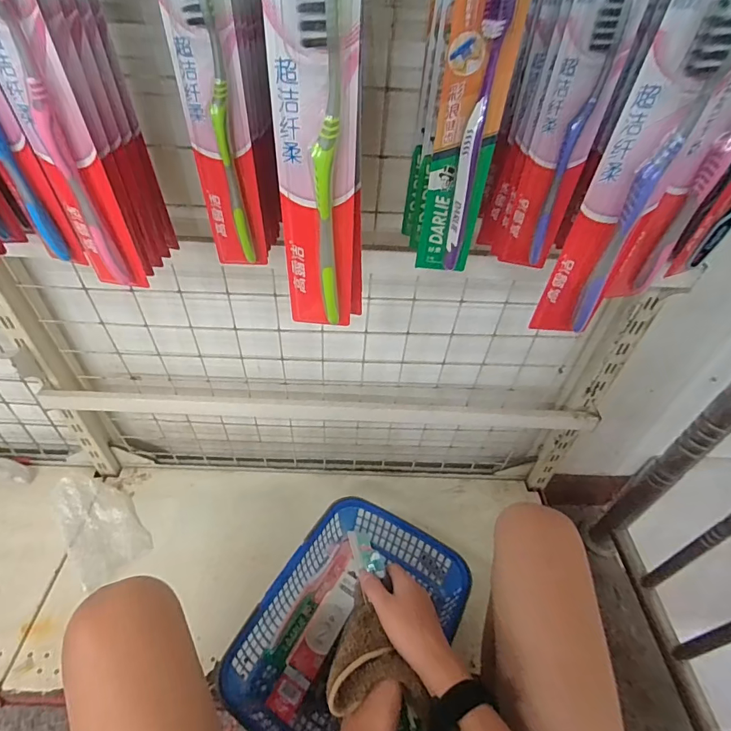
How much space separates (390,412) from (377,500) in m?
0.261

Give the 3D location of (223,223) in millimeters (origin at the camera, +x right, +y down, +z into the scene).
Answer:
(-115, -113, 341)

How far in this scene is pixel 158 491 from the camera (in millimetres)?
834

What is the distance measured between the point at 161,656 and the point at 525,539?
1.299ft

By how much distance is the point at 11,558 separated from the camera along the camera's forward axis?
0.720 metres

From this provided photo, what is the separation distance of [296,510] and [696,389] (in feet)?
2.586

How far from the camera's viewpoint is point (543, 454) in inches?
33.75

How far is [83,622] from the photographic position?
0.392 metres

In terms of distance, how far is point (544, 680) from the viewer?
393 millimetres

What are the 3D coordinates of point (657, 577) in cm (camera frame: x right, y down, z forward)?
(54.2, 39.6, 80.1)

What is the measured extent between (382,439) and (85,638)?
54.3 centimetres

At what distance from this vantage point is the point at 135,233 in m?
0.310

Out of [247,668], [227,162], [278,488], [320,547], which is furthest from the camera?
[278,488]

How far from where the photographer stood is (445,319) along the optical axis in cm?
65.8

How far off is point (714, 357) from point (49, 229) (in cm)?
94.4

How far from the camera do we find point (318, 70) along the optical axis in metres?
0.198

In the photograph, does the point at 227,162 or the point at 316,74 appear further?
the point at 227,162

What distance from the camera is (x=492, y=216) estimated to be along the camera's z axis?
1.324 ft

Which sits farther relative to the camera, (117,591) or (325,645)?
(325,645)

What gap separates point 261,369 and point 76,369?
324 mm

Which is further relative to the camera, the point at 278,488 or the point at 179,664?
the point at 278,488

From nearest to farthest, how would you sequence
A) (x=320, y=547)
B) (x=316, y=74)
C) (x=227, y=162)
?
1. (x=316, y=74)
2. (x=227, y=162)
3. (x=320, y=547)

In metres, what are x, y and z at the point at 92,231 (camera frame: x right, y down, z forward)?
(-0.183, -0.089, 0.281)
